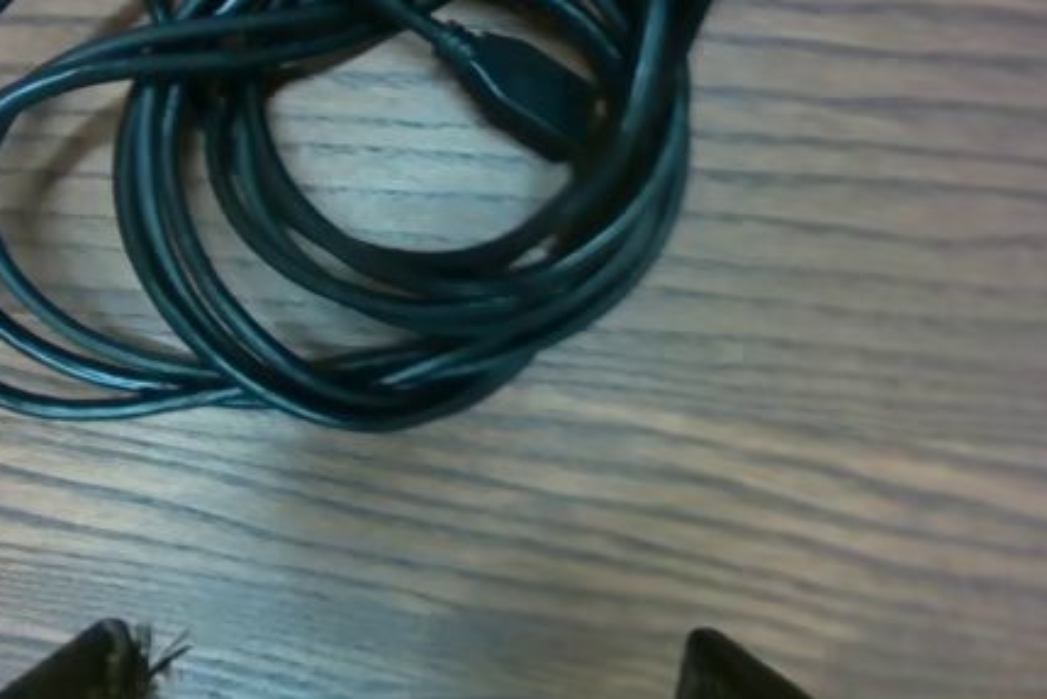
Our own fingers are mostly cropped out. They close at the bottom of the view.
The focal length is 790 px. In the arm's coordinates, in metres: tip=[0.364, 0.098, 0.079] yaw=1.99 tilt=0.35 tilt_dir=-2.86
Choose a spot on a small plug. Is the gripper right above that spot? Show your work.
Small plug: pixel (536, 98)
Going straight down, the gripper lands at: (406, 497)
Gap right in the image ≈ 0.028 m
Gap up in the image ≈ 0.088 m
Image right, in the arm's axes = (cos(yaw), sin(yaw)) = (cos(1.99), sin(1.99)) = (-0.407, 0.913)
Image up, in the arm's axes = (-sin(yaw), cos(yaw)) = (-0.913, -0.407)
Move = gap right * image right + gap up * image up = 0.028 * (-0.407, 0.913) + 0.088 * (-0.913, -0.407) = (-0.092, -0.010) m
New position = tip + move = (0.364, 0.098) + (-0.092, -0.010) = (0.272, 0.088) m
Distance to move = sqrt((-0.092)^2 + (-0.010)^2) = 0.093 m
Lined up (within 0.02 m)? 0.093 >= 0.02, so no
